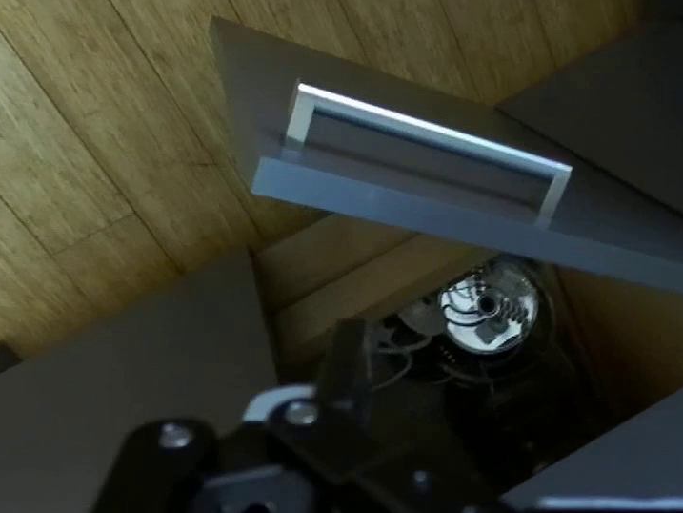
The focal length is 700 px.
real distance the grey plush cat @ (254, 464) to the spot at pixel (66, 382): not in view
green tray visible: no
